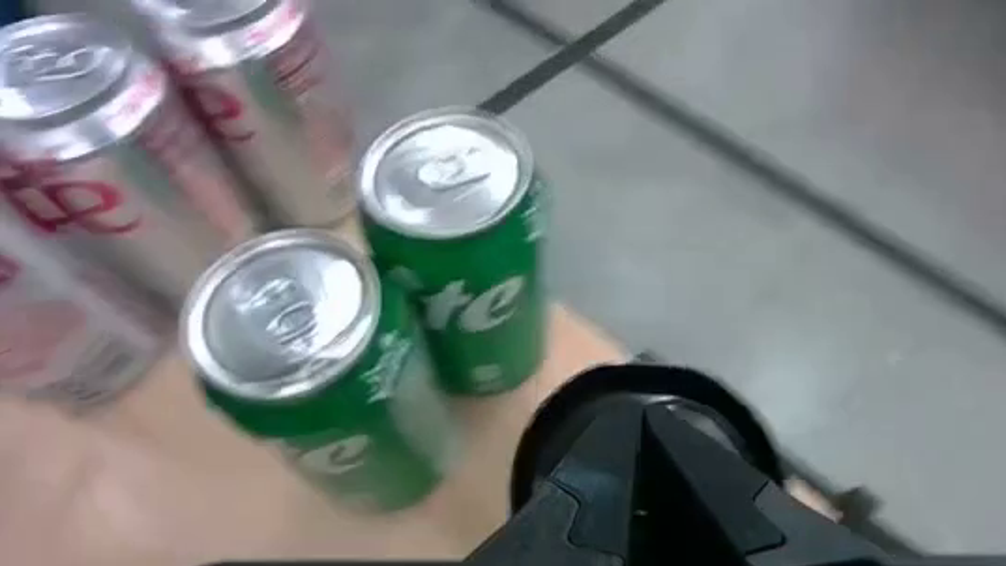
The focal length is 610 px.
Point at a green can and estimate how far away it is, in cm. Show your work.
Position in the image: (302, 343)
Edges: (272, 442), (383, 293)
Size in the image = sqrt((383 - 272)**2 + (442 - 293)**2) = 186 px
True size ~ 5.2 cm
Depth = focal length * true size / size in the image = 610 * 5.2 / 186 = 17.1 cm
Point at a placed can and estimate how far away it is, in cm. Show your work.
Position in the image: (244, 49)
Edges: (207, 127), (327, 61)
Size in the image = sqrt((327 - 207)**2 + (127 - 61)**2) = 137 px
True size ~ 5.7 cm
Depth = focal length * true size / size in the image = 610 * 5.7 / 137 = 25.4 cm
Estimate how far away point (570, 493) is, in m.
0.070
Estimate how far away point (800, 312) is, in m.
1.462
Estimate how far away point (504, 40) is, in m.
1.858
